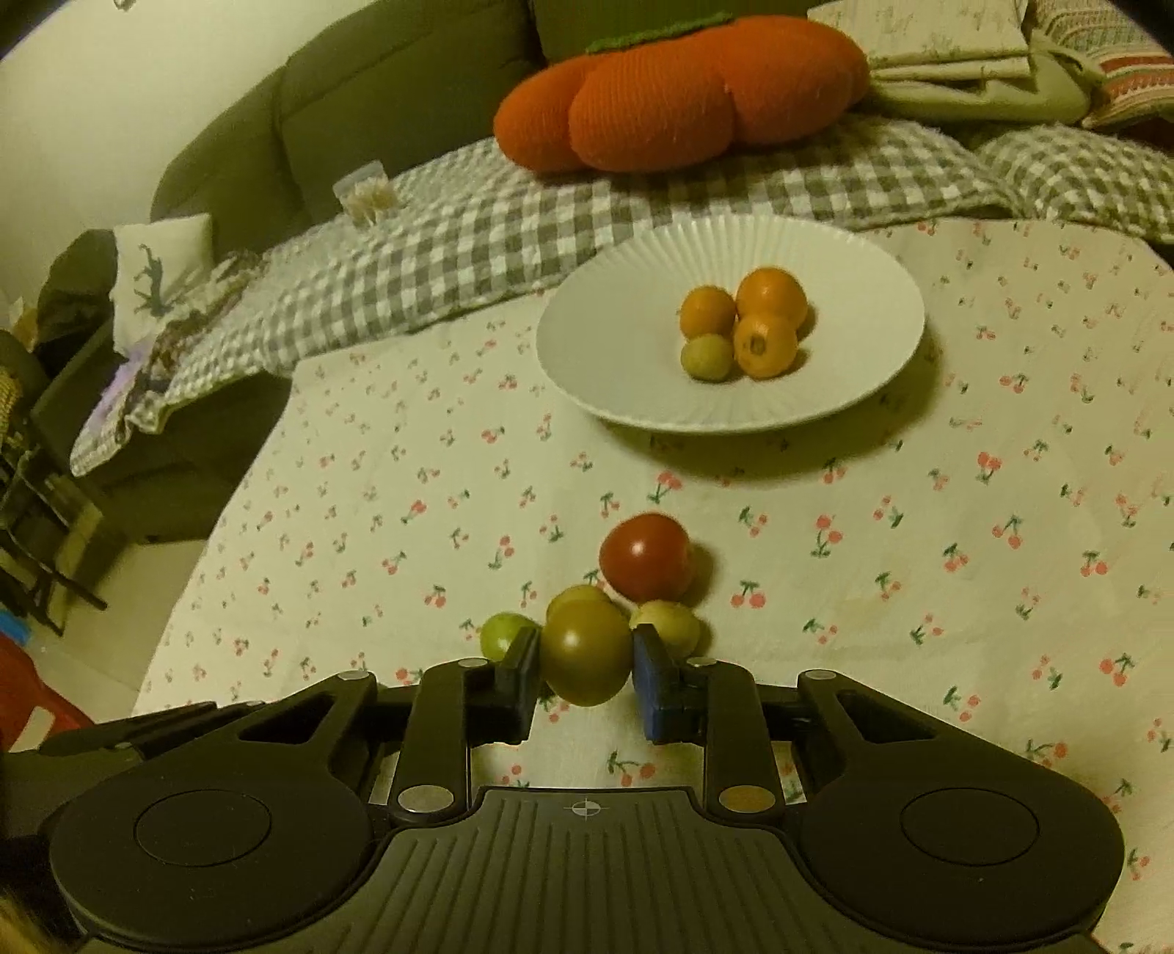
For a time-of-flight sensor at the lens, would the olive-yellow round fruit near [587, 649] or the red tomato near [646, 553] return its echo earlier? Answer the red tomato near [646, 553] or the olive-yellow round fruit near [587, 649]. the olive-yellow round fruit
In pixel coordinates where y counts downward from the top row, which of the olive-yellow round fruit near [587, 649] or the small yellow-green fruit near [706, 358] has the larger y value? the olive-yellow round fruit
